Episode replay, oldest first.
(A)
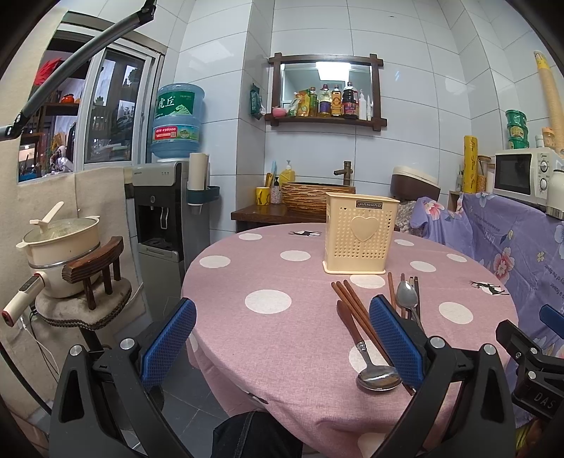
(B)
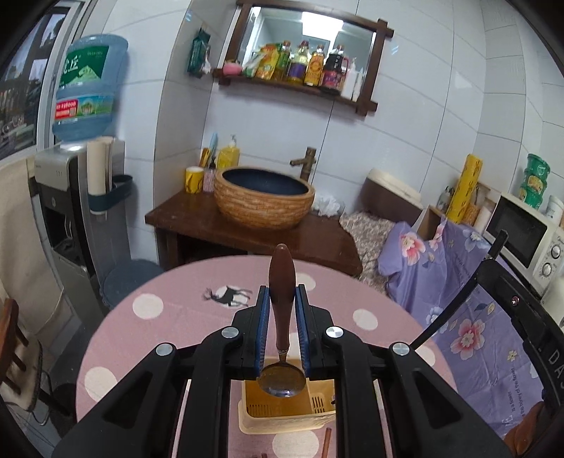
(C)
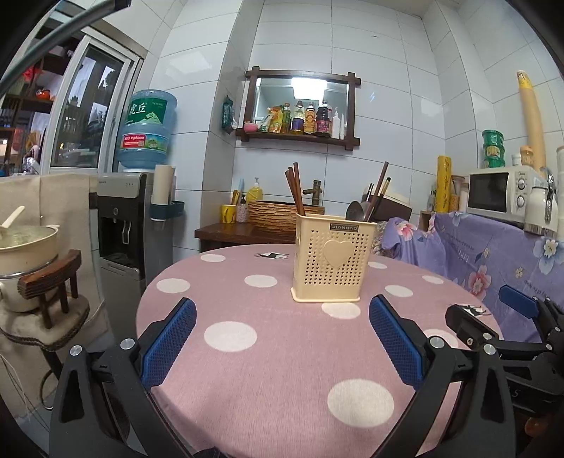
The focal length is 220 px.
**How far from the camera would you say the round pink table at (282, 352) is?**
About 24.1 cm.

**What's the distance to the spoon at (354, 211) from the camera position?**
The depth is 40.1 cm.

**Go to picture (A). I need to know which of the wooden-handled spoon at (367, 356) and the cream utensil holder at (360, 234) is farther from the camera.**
The cream utensil holder, it's more distant.

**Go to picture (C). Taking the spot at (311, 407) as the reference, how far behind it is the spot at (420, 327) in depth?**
About 13.2 cm further away.

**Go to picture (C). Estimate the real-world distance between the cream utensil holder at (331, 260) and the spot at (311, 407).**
approx 24.8 cm

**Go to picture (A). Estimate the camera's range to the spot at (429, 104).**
98.6 cm, roughly.

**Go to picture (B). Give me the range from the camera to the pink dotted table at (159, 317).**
Close to 35.4 cm.

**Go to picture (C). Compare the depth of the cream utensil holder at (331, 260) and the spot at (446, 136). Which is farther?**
The spot at (446, 136), it's more distant.

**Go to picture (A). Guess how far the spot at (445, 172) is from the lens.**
Estimated at 108.6 cm.

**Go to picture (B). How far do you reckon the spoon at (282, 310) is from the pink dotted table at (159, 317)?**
Roughly 36.1 cm in a straight line.

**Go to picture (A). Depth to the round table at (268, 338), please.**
The round table at (268, 338) sits about 24.0 cm away.

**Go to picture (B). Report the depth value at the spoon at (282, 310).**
It's about 11.5 cm away.

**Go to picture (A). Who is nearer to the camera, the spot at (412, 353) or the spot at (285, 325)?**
The nearer one is the spot at (412, 353).

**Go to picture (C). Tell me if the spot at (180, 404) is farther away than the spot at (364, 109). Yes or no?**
No

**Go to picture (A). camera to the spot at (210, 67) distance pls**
Roughly 90.3 cm.

